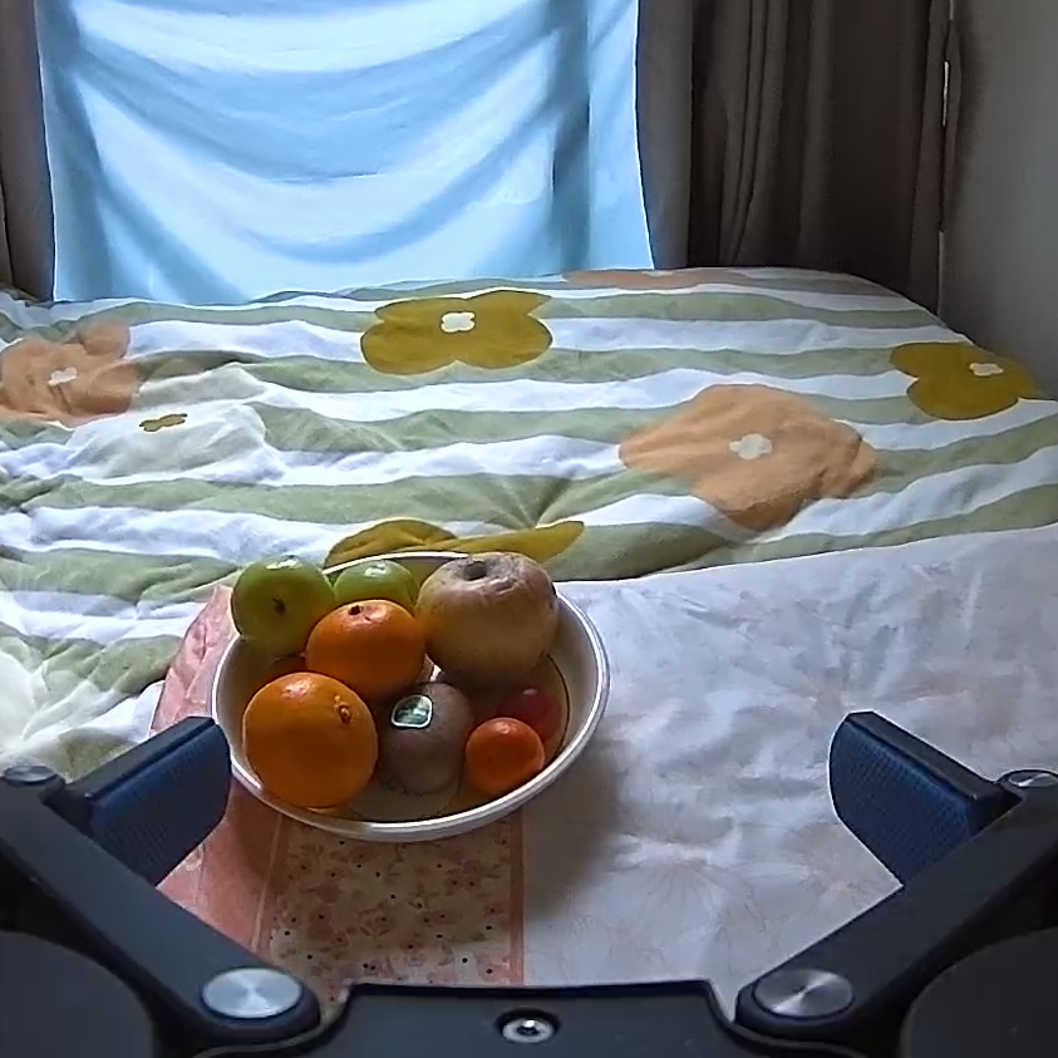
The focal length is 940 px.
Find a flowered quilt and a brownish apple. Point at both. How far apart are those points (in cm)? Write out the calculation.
Flowered quilt: at (298, 419), depth: about 110.4 cm
Brownish apple: at (488, 620), depth: about 44.8 cm
Gap in the image plane: about 30.5 cm
Depth gap = 110.4 - 44.8 = 65.6 cm
Total distance = sqrt(gap in the image plane^2 + depth gap^2) = sqrt(30.5^2 + 65.6^2) = 72.3 cm
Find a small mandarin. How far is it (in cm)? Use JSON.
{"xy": [505, 754], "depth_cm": 40.6}
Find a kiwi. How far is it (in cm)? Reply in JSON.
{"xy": [426, 733], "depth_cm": 41.1}
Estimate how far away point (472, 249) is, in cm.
170.8
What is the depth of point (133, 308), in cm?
134.7
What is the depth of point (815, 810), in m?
0.410
